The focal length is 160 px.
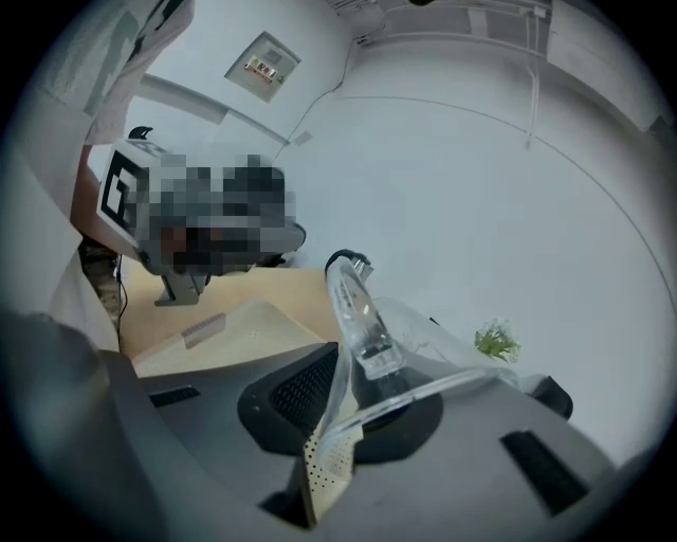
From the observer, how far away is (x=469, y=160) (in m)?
0.59

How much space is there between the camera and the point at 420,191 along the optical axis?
2.441ft

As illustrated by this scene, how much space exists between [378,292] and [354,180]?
73.1 cm

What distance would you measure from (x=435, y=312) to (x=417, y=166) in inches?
30.79

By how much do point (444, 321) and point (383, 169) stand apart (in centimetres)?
90.3

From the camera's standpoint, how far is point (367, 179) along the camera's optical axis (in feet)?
3.04

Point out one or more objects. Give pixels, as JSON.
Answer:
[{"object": "cup", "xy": [370, 328]}, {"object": "basket", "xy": [243, 323]}]

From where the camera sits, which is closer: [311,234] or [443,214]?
[443,214]

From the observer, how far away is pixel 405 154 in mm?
789

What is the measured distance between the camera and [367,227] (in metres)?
0.91

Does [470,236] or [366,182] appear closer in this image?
[470,236]

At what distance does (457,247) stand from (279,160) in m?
1.72

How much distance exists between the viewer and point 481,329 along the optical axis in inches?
21.50

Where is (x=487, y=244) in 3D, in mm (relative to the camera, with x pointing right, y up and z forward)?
(668, 108, 564)

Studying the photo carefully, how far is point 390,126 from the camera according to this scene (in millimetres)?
838

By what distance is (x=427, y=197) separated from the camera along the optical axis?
0.72 metres

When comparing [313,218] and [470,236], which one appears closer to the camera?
[470,236]

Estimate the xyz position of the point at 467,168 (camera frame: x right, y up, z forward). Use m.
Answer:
(0.651, 0.504, 0.605)
